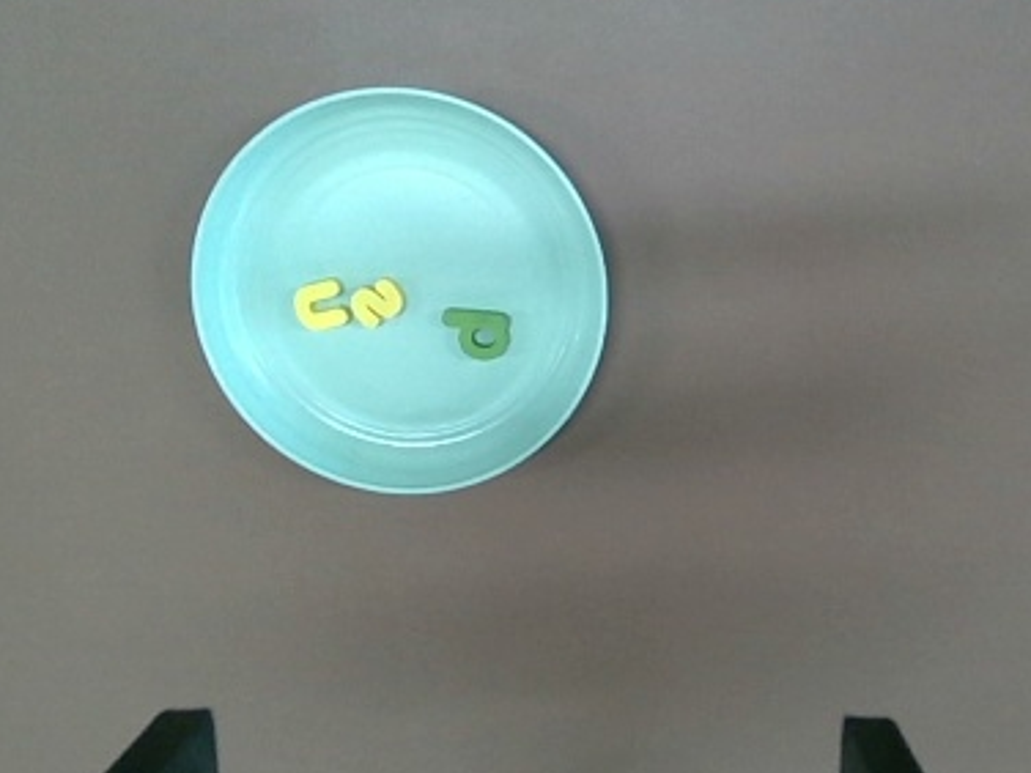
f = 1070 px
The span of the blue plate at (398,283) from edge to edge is 19.8 centimeters.
